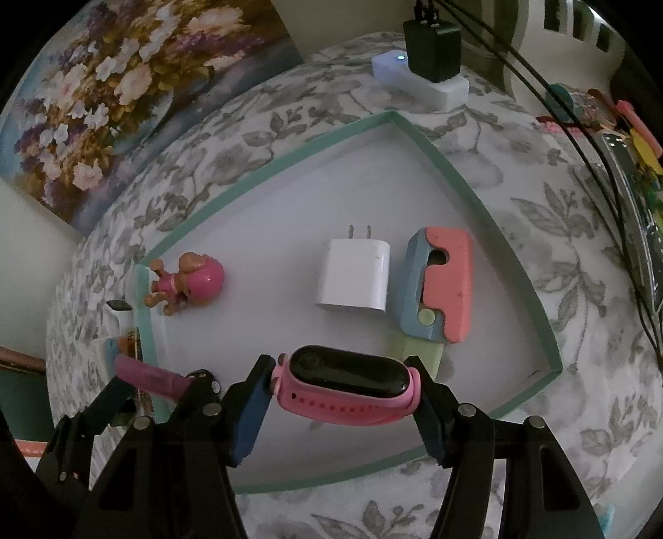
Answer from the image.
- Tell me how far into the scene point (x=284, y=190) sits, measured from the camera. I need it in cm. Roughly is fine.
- 21 cm
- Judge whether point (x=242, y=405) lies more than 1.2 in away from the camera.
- Yes
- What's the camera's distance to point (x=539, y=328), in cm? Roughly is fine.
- 12 cm
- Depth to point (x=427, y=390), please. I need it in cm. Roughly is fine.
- 9 cm
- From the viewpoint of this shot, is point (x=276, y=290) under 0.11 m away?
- No
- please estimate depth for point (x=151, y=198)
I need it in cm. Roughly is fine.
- 29 cm
